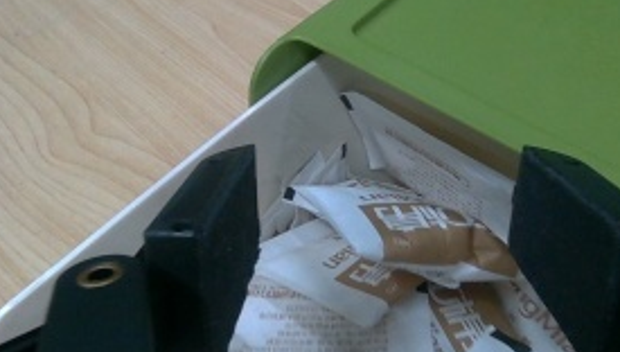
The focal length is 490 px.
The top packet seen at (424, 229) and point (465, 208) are 40 mm apart.
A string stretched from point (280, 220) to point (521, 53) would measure 91 mm.
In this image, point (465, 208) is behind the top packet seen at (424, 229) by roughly 34 mm.
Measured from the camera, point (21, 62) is 329 mm away.
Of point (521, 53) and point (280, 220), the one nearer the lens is point (521, 53).
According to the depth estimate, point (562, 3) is 148 mm from the camera.
